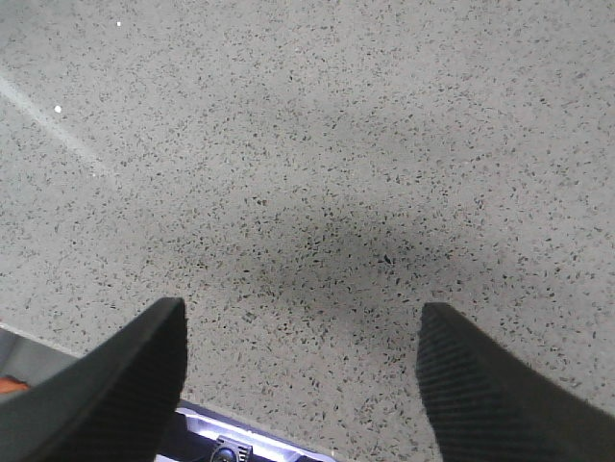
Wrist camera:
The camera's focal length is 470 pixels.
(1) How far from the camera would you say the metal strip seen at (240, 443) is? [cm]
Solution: I'd say 25.0 centimetres.
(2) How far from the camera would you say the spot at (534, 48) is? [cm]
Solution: I'd say 30.4 centimetres.
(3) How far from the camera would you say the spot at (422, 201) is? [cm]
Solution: I'd say 27.7 centimetres.
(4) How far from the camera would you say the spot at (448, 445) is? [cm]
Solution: I'd say 10.0 centimetres.
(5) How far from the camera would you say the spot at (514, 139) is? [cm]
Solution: I'd say 28.3 centimetres.
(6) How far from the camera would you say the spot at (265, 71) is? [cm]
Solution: I'd say 32.8 centimetres.
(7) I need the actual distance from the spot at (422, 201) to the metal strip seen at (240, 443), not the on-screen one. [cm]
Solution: Close to 16.6 centimetres.
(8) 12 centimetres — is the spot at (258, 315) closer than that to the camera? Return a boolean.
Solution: false
